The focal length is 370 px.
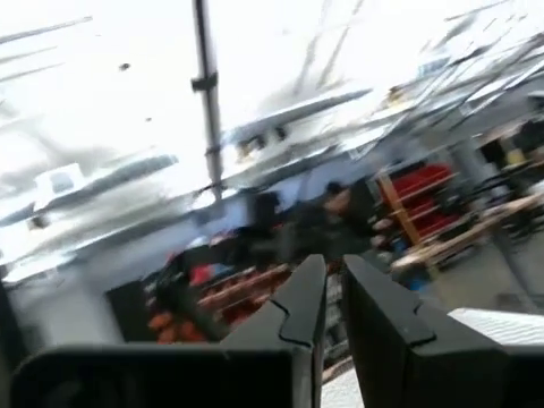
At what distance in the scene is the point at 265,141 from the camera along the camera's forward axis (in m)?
4.671

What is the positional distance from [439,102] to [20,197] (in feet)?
16.066

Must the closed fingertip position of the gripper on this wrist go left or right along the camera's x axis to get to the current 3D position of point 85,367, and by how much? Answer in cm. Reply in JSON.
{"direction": "left", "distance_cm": 3.5}

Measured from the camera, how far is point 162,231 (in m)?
4.592

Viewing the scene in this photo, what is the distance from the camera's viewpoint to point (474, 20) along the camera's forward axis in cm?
403.0

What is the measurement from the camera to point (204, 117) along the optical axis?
3631 mm

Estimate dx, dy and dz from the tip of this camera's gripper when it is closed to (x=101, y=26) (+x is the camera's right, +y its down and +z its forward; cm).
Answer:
(-113.6, -118.8, 236.6)

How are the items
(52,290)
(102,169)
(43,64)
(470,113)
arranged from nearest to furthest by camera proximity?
(43,64)
(102,169)
(52,290)
(470,113)

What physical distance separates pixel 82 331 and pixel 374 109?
445.0 centimetres

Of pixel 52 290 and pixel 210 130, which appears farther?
pixel 52 290

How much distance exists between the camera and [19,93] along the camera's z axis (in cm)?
269.8

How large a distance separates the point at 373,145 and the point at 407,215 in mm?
1225

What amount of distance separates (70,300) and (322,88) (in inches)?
147.77

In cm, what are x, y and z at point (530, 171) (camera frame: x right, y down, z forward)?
(326.2, -40.8, 438.3)

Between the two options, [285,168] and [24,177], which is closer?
[24,177]

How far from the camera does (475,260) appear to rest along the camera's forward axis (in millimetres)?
4333

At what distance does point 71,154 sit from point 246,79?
1724 mm

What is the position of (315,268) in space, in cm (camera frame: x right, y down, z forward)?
(1.1, 1.6, 9.4)

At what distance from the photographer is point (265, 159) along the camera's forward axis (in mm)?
4659

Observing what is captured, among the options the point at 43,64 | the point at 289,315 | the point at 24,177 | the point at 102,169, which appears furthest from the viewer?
the point at 102,169

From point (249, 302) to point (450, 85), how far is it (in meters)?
4.070

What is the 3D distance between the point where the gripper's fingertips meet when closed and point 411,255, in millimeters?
2663

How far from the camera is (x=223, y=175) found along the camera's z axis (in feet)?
15.060

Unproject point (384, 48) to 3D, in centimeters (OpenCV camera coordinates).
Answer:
(121.5, -167.5, 385.8)

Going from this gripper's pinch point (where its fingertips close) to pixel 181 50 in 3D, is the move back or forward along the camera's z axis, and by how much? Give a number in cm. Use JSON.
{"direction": "forward", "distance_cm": 274.8}

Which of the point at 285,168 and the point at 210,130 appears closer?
the point at 210,130

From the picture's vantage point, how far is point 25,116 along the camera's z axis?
2.862 meters
